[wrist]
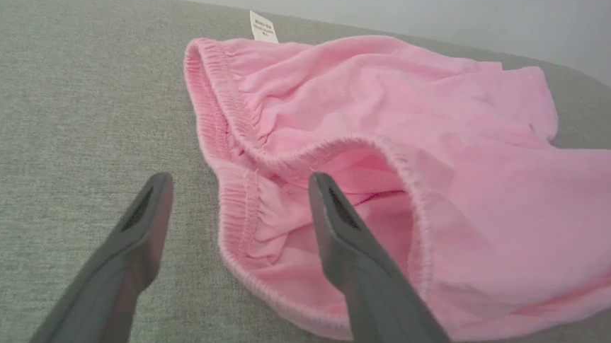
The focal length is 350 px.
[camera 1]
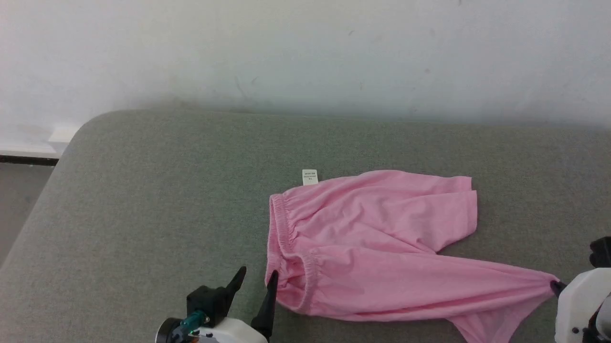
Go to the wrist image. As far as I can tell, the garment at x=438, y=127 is 23.8 cm from the camera.
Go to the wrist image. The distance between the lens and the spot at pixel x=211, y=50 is 20.6 cm.
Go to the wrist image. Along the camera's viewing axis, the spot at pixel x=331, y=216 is 8.8 cm out.
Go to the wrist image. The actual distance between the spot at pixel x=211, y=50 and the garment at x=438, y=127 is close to 15.2 cm.
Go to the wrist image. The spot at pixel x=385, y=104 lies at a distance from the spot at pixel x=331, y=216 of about 18.0 cm.
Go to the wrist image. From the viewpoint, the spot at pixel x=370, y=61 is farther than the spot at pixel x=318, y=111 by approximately 5.4 cm.
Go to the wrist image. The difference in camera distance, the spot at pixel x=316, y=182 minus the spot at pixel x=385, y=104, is -15.2 cm.
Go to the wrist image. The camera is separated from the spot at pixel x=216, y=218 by 16.5 cm.
